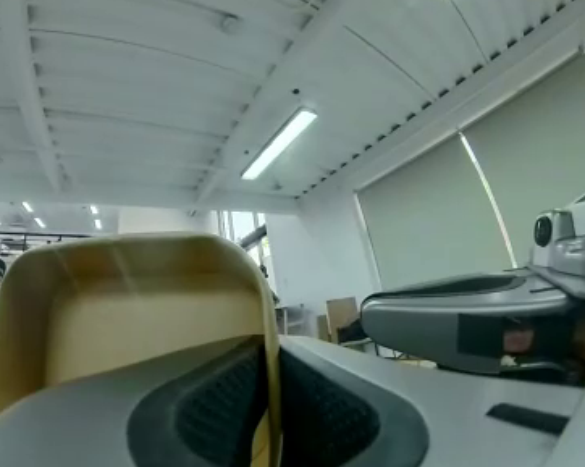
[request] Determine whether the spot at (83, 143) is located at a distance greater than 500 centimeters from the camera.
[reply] no
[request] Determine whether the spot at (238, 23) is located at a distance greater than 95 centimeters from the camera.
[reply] yes
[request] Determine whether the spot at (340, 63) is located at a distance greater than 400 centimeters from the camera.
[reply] no
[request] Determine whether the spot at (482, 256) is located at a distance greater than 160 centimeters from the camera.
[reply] yes
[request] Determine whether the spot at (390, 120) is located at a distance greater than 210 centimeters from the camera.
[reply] yes
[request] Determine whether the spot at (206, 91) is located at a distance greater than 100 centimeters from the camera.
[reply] yes
